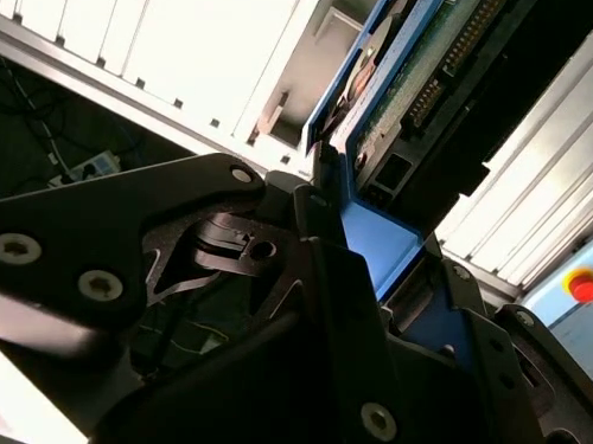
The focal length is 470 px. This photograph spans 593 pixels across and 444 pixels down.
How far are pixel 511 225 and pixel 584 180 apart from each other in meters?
0.086

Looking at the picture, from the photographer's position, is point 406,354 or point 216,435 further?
point 406,354

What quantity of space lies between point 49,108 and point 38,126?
0.069 meters

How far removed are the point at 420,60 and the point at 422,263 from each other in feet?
0.190

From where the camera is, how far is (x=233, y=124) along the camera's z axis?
1.574 ft

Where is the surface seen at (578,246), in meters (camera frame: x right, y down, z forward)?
(0.314, 0.028, 0.500)

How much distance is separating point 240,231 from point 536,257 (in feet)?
1.675

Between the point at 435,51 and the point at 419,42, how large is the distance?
19mm

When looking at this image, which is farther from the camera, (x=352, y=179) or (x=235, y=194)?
(x=352, y=179)

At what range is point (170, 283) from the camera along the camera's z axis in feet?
0.337

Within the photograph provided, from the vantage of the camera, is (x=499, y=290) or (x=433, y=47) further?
(x=499, y=290)

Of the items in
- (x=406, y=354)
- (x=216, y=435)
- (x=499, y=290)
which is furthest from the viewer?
(x=499, y=290)

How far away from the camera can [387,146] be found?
5.09 inches

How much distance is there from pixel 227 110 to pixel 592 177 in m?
0.385

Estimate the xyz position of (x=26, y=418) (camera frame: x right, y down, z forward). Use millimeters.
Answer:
(-39, 28, 69)

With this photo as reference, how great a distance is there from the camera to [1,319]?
0.214 feet

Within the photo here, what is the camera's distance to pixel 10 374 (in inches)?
2.62

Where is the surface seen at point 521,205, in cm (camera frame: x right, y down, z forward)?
(24.5, -1.8, 49.5)

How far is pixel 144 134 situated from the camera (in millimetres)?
1388

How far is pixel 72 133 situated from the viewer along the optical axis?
1.398 meters

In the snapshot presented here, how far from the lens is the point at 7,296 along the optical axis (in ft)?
0.209

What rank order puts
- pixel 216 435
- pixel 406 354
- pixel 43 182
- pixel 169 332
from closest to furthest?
pixel 216 435
pixel 406 354
pixel 43 182
pixel 169 332

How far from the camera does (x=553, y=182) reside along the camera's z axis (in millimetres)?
480
